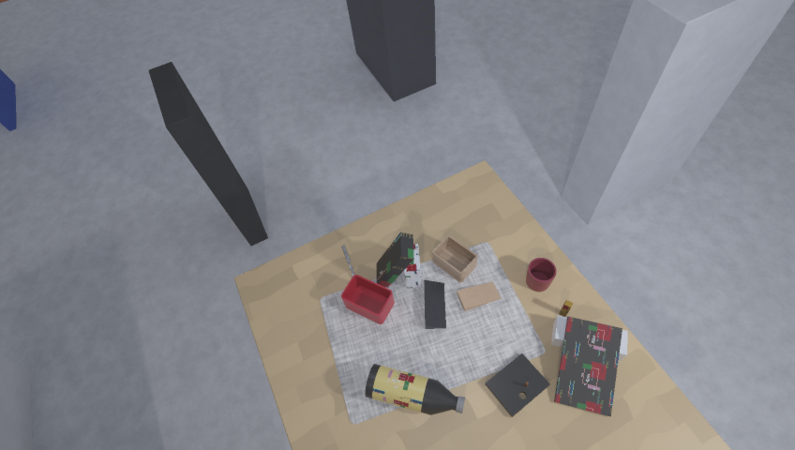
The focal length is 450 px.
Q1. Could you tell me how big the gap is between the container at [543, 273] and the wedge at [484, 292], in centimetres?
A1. 6.8 centimetres

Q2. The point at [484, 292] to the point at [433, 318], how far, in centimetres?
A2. 13.2 centimetres

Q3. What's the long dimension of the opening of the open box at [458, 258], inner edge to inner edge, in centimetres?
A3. 8.1 centimetres

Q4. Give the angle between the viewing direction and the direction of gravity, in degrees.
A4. 33°

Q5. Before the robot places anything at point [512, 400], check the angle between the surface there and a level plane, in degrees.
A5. 0°

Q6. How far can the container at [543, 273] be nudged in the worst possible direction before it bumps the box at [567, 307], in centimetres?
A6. 5.0 centimetres

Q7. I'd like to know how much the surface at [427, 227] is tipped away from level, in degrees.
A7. 0°

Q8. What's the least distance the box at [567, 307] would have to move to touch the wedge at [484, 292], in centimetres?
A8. 12.5 centimetres

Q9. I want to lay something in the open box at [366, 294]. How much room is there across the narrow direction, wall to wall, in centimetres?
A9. 5.9 centimetres

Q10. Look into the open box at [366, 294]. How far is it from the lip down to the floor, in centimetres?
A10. 5.0 centimetres

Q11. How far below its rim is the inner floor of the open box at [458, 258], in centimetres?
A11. 4.1 centimetres

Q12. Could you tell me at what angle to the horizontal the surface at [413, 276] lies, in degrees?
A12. 89°

